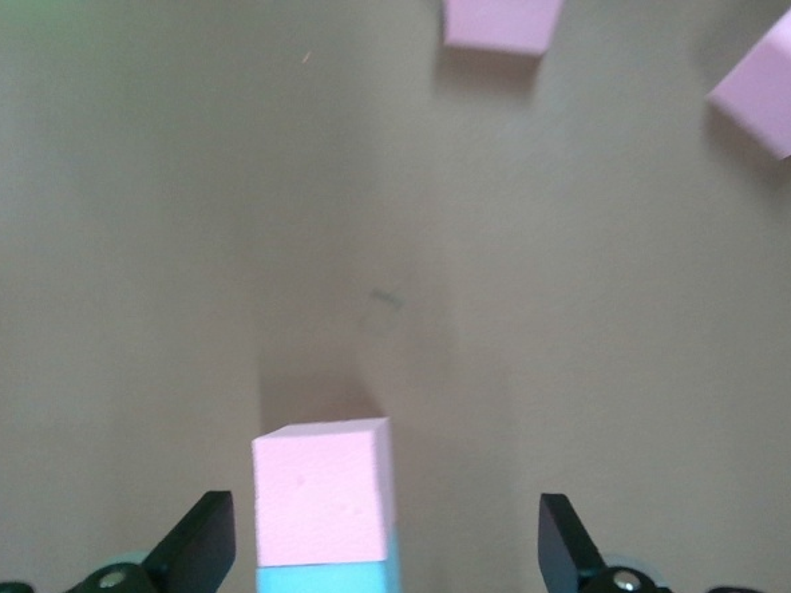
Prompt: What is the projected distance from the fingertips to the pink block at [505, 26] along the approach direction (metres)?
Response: 0.146m.

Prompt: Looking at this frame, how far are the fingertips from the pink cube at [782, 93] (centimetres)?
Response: My estimate: 29.5cm.

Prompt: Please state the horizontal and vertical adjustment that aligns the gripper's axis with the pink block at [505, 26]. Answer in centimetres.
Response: Move 5.9cm to the right and 22.0cm up.

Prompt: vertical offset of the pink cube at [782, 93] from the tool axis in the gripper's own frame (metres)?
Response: It's 0.176m up in the gripper's frame.

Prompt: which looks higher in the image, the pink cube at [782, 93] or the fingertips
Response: The pink cube at [782, 93] is higher in the image.

